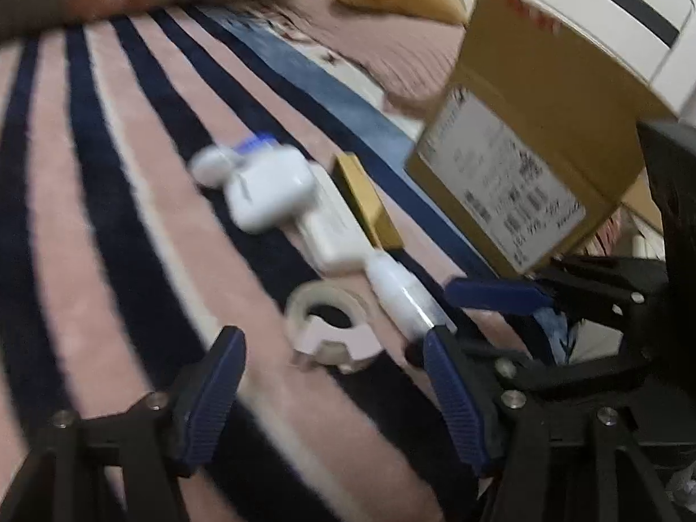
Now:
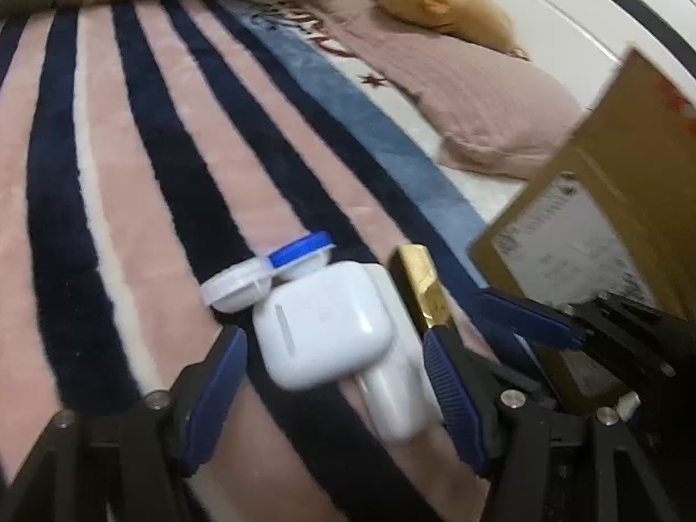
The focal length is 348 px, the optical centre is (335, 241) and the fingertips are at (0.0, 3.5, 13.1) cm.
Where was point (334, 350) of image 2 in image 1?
[277, 196]
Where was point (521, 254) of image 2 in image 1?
[438, 157]
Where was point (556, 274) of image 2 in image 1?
[467, 167]
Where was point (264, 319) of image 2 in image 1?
[231, 185]
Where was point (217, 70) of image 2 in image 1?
[202, 60]
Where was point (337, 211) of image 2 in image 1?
[292, 139]
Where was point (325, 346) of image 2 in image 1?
[271, 195]
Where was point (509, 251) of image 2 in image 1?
[430, 157]
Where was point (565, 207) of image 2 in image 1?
[461, 112]
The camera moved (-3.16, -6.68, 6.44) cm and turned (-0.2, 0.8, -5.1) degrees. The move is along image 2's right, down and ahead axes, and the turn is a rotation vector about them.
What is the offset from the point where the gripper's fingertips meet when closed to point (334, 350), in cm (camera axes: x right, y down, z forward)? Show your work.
Match in image 1: (277, 196)
Lens distortion: small
With the camera's turn undone = (277, 196) rotated by (0.2, -0.8, 5.1) degrees = (276, 189)
Shift in y = 189 − 350 = -161 px
Pixels from centre = 189 − 241 = -52 px
Depth = (focal length × move down − pixels from centre × move ahead) / shift = (348 × (-6.68) − (-52) × 6.44) / (-161) = (-2324.64 − (-334.88)) / (-161) = -1989.76 / (-161) = 12.4 cm
Right of the camera ≈ 0.0 cm
Down from the camera ≈ 4.0 cm
Offset = (right, down, depth) − fingertips = (0.0, 4.0, 12.4) − (0.0, 3.5, 13.1) = (0.0, 0.5, -0.7) cm
Is that point where the fingertips would close? yes
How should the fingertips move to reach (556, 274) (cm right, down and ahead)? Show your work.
Match in image 1: (467, 167)
Lens distortion: too large to triangulate
Depth ≈ 17.4 cm
Right of the camera ≈ 13.0 cm
Down from the camera ≈ 1.9 cm
Offset = (right, down, depth) − fingertips = (13.0, 1.9, 17.4) − (0.0, 3.5, 13.1) = (13.0, -1.6, 4.3) cm
Is that point where the fingertips would close? no
